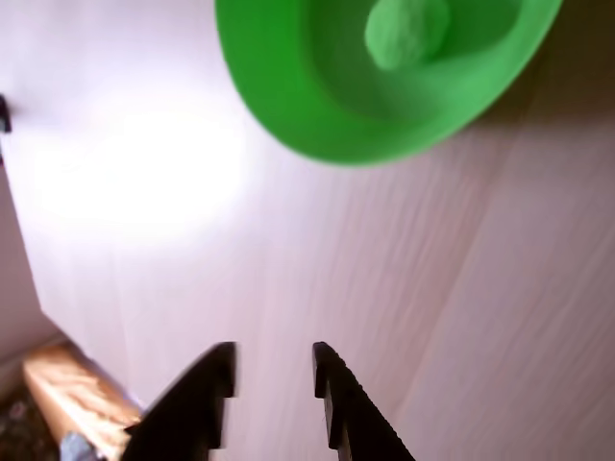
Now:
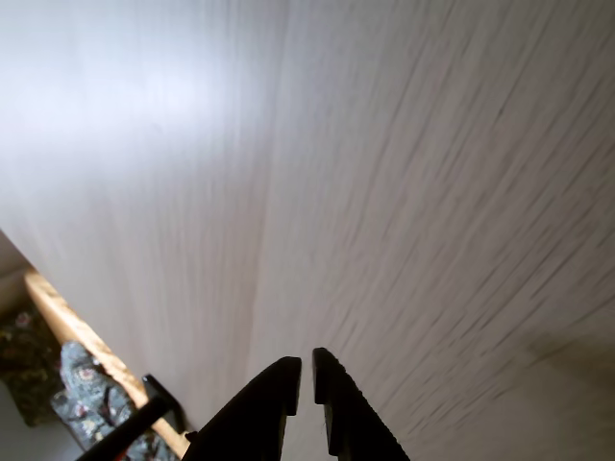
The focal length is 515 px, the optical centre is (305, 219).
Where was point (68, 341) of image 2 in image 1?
[68, 432]
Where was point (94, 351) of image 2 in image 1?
[97, 443]
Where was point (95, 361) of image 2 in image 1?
[99, 454]
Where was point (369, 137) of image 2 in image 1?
[603, 244]
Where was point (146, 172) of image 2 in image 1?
[312, 265]
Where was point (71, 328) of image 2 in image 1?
[72, 419]
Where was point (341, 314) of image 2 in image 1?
[533, 391]
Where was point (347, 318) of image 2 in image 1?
[540, 395]
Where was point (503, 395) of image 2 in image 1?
out of view
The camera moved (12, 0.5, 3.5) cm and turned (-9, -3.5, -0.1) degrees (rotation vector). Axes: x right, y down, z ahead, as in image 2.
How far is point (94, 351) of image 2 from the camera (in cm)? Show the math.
Same point in image 1: (97, 443)
Lens distortion: small
With the camera's turn undone = (97, 443) rotated by (9, 3.5, 0.1) degrees = (142, 348)
Shift in x = 142 - 94 = 48 px
Pixels from centre = 142 - 305 = -163 px
Depth = (focal length × move right - pixels from centre × move ahead) / shift = (515 × 12 - (-163) × 3.5) / 48 = (6180 - (-570.5)) / 48 = 6750.5 / 48 = 140.6 cm
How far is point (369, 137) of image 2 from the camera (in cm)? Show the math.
Same point in image 1: (603, 244)
Lens distortion: small
With the camera's turn undone = (603, 244) rotated by (9, 3.5, 0.1) degrees = (648, 163)
Shift in x = 648 - 369 = 279 px
Pixels from centre = 648 - 305 = 343 px
Depth = (focal length × move right - pixels from centre × move ahead) / shift = (515 × 12 - 343 × 3.5) / 279 = (6180 - 1200.5) / 279 = 4979.5 / 279 = 17.8 cm
